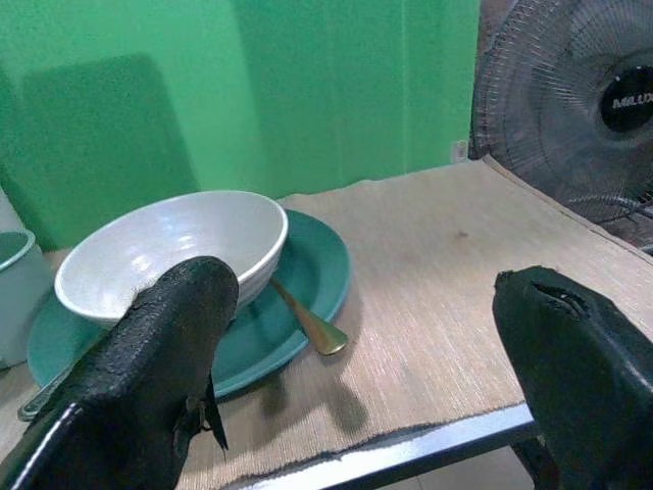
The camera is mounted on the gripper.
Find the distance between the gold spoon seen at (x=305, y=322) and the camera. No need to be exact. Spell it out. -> two hundred fifty-five millimetres
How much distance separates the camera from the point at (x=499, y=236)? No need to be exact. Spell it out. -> three hundred seventy-four millimetres
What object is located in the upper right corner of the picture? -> It is an electric fan.
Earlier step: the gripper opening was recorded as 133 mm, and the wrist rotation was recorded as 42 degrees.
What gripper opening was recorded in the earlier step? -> The recorded gripper opening was 133 mm.
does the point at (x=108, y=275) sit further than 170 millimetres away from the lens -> yes
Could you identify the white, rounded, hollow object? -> It is a bowl.
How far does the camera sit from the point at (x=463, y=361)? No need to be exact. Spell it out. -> two hundred sixty millimetres
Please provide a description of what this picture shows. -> The picture shows a white bowl resting on a green plate with a gold-handled utensil, on a table with a beige covering, with a green panel and a fan behind it and two dark gripper fingers in the foreground.
